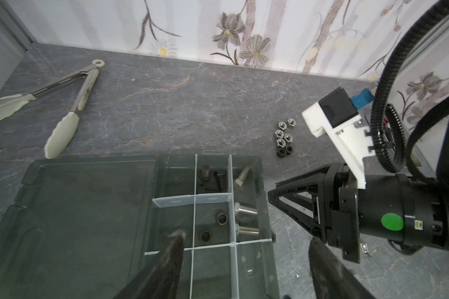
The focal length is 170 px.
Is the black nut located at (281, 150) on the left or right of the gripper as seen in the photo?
Pretty sure it's right.
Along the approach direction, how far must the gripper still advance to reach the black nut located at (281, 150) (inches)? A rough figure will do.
Close to 12 inches.
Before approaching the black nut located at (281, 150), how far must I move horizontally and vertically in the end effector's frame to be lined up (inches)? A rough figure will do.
Move 4 inches to the right and 4 inches down.
